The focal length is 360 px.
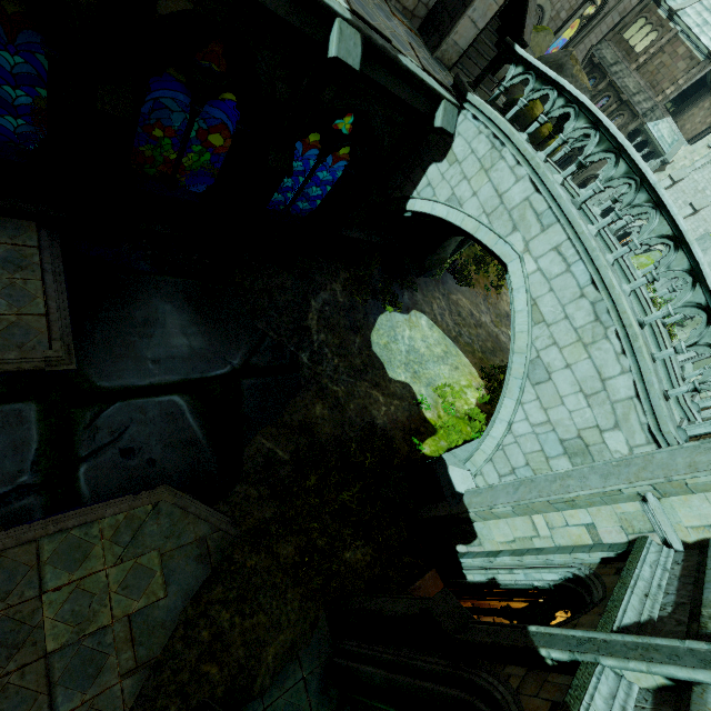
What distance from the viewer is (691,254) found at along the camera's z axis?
19.8 ft

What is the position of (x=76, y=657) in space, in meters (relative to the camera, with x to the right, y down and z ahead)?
(-4.10, 4.43, 5.22)

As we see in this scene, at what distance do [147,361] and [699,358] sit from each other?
4454cm

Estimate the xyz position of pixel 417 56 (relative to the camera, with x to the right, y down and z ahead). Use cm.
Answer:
(137, -665, 789)

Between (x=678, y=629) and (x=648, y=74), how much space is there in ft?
154

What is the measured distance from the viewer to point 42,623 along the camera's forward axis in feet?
17.1

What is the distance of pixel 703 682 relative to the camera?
336cm

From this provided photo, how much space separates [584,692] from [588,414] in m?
4.77

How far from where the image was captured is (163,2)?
5383mm

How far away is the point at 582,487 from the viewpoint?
673 cm

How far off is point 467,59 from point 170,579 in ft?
46.5

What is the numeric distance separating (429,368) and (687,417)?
732cm

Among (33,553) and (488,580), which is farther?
(488,580)

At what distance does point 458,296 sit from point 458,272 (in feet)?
4.94

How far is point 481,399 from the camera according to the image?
1320cm

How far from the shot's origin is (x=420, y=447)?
35.7ft

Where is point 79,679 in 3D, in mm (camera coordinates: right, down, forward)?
(-4001, 4693, 5152)

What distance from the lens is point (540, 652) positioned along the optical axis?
4418mm

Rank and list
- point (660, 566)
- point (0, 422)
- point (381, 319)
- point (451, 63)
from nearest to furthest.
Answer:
point (660, 566) < point (0, 422) < point (451, 63) < point (381, 319)

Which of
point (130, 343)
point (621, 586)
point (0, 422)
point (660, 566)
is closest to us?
point (621, 586)

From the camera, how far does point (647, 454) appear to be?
20.4 ft

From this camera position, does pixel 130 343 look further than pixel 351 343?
No

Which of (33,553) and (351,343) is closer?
(33,553)
